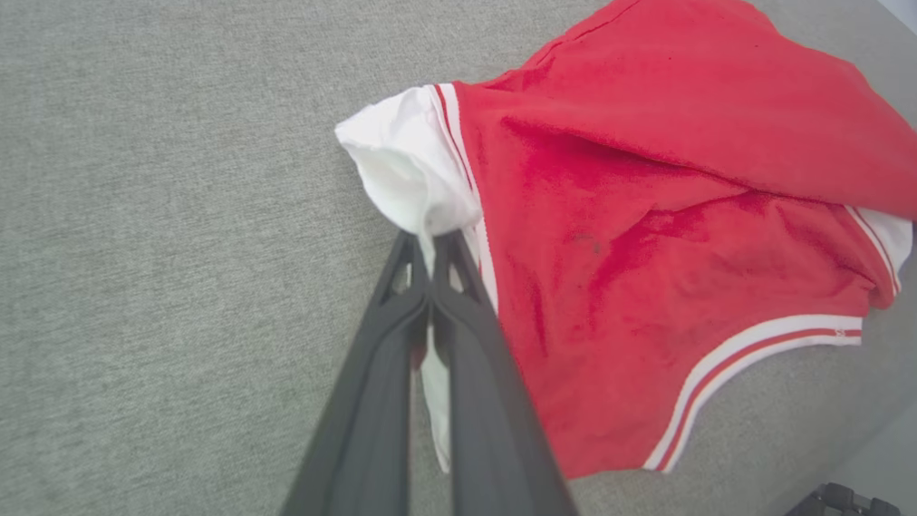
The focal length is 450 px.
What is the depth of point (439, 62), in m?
0.252
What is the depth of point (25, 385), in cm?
14.3
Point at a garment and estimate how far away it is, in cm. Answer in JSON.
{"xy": [689, 181], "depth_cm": 22.4}
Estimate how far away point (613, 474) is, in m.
0.182
